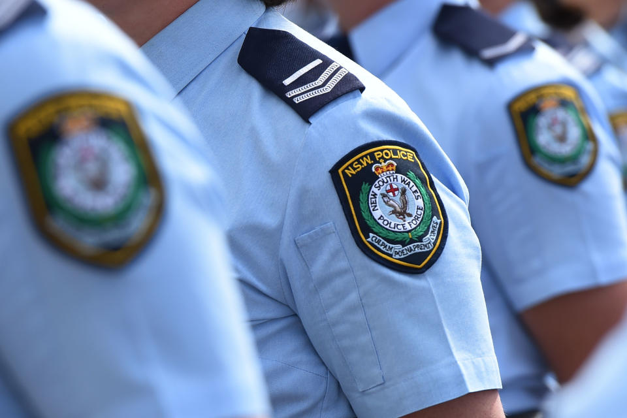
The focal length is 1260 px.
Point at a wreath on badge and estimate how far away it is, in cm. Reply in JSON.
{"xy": [390, 233], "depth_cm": 93.9}
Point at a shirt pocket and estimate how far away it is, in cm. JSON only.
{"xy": [341, 302], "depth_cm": 93.7}
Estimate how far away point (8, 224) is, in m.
0.672
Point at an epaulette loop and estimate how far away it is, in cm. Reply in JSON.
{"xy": [294, 70], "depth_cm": 98.7}
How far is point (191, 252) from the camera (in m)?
0.686
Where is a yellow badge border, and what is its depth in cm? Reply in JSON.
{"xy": [33, 185], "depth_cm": 67.4}
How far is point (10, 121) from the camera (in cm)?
67.8
